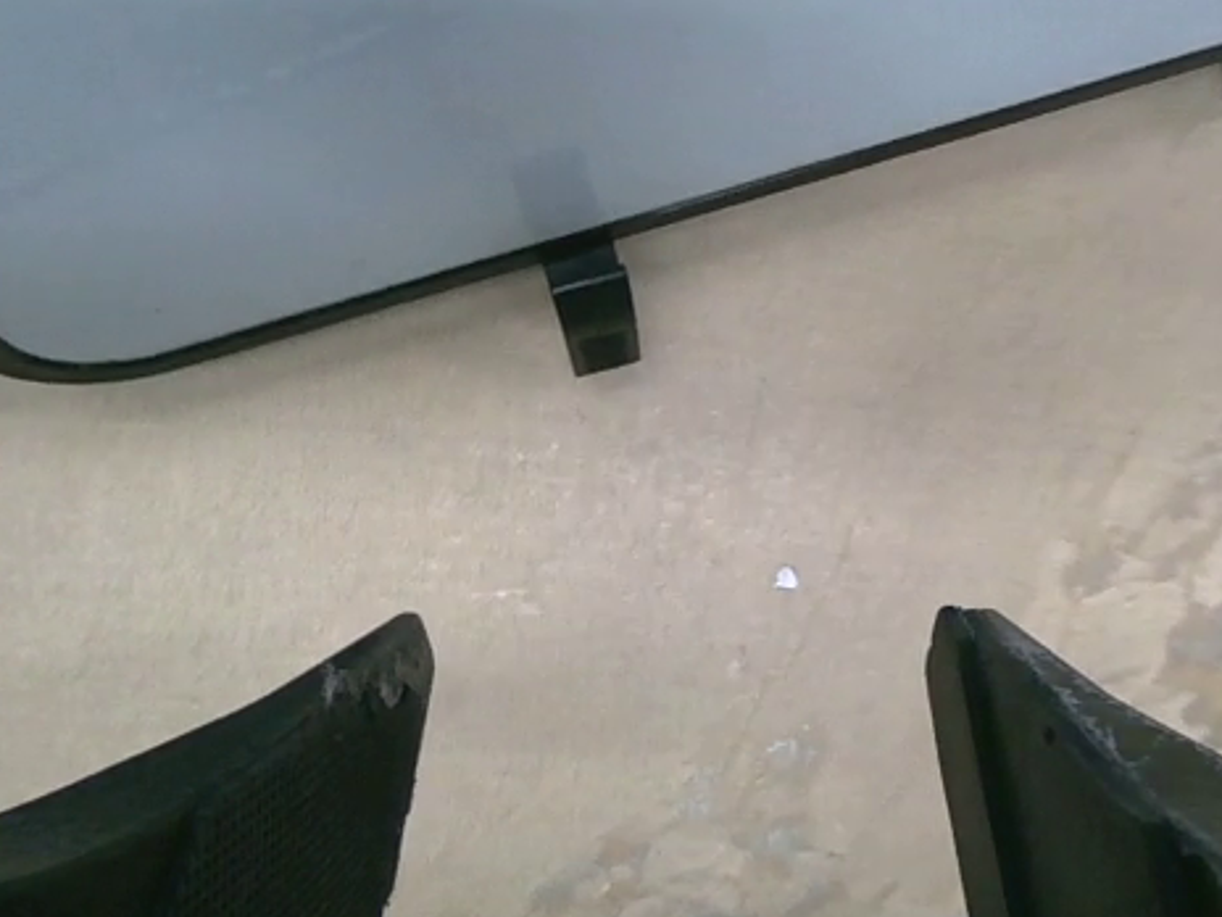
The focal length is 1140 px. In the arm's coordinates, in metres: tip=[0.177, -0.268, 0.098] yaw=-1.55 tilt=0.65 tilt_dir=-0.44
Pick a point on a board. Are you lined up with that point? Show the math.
Board: pixel (683, 14)
Going straight down, the gripper lands at: (581, 459)
Error right in the image ≈ 0.003 m
Error up in the image ≈ 0.079 m
Image right, in the arm's axes = (cos(yaw), sin(yaw)) = (cos(-1.55), sin(-1.55)) = (0.021, -1.000)
Image up, in the arm's axes = (-sin(yaw), cos(yaw)) = (1.000, 0.021)
Move = error right × image right + error up × image up = 0.003 × (0.021, -1.000) + 0.079 × (1.000, 0.021) = (0.079, -0.001) m
Goal = tip + move = (0.177, -0.268) + (0.079, -0.001) = (0.256, -0.269) m
Distance to move = √(0.079² + (-0.001)²) = 0.079 m
Lined up (within 0.02 m)? 0.079 ≥ 0.02, so no
